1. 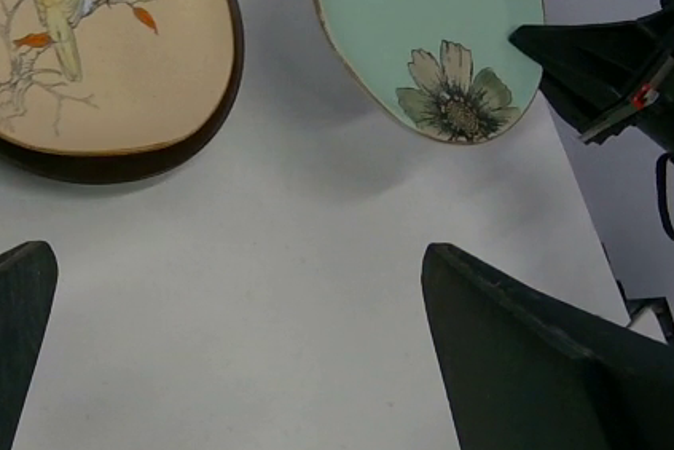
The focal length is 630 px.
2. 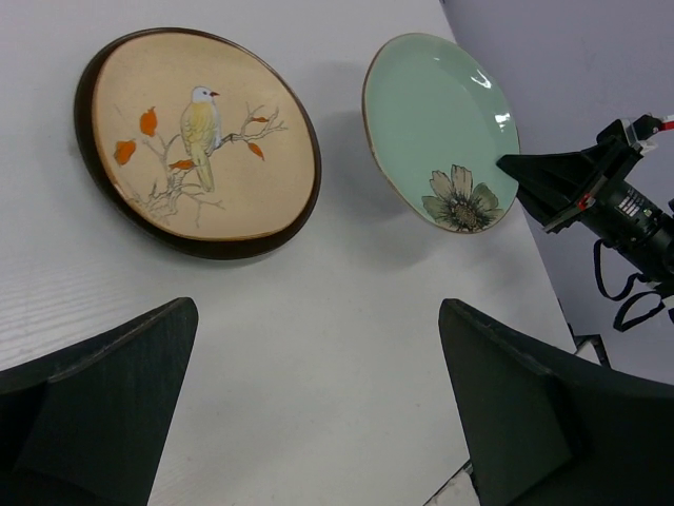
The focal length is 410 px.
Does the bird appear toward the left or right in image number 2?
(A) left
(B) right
A

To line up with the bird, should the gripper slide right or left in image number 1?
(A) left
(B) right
A

